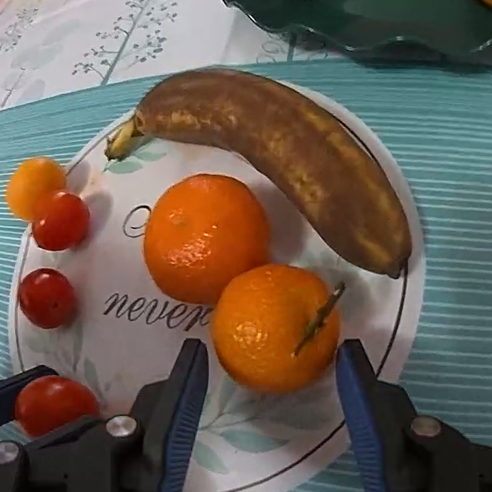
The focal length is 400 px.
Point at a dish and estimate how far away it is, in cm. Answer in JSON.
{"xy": [402, 4], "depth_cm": 18.6}
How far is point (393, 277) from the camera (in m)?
0.128
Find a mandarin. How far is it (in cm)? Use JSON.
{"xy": [275, 329], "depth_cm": 10.8}
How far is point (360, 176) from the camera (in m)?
0.126
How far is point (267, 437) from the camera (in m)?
0.128
